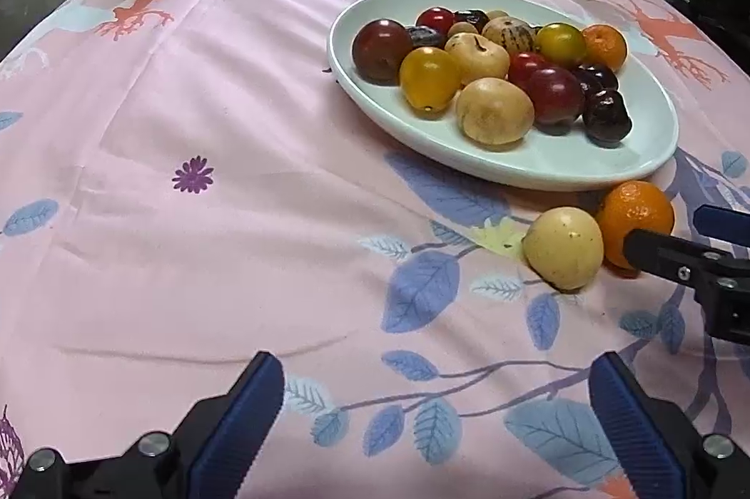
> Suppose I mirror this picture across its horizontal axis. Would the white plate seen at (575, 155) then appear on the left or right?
right
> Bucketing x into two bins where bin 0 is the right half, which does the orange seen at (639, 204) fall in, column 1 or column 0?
column 0
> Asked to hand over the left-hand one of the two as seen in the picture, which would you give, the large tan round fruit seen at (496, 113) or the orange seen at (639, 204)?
the large tan round fruit
